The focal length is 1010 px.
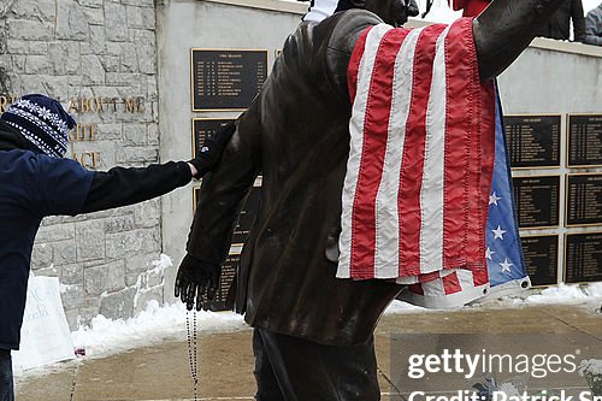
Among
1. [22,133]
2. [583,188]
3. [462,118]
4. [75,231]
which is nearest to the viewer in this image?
[462,118]

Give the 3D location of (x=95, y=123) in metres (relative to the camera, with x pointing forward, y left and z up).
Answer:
(7.49, 1.53, 0.57)

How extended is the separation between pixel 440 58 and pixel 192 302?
4.46 feet

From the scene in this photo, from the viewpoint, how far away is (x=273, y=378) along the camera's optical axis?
338cm

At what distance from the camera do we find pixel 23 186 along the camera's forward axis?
3132 mm

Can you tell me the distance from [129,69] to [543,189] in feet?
13.4

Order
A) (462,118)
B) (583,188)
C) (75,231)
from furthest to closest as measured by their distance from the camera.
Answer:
(583,188)
(75,231)
(462,118)

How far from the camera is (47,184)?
313 cm

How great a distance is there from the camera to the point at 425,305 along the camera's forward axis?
125 inches

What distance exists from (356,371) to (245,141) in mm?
848

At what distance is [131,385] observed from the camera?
619 cm

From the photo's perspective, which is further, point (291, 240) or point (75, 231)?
point (75, 231)

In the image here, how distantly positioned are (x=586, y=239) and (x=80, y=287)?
16.2ft

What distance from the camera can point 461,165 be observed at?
2780mm

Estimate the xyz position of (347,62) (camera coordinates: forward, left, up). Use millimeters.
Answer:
(2914, -132, 396)

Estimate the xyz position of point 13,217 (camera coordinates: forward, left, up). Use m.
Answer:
(3.16, 0.91, -0.05)

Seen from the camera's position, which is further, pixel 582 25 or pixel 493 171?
pixel 582 25

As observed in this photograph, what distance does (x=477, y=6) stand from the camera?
9.40 meters

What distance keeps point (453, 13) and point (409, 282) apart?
734cm

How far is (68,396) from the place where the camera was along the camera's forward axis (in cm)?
595

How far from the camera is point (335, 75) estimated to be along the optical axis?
2935mm

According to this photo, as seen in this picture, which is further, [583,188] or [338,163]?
[583,188]

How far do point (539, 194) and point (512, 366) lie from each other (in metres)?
3.05
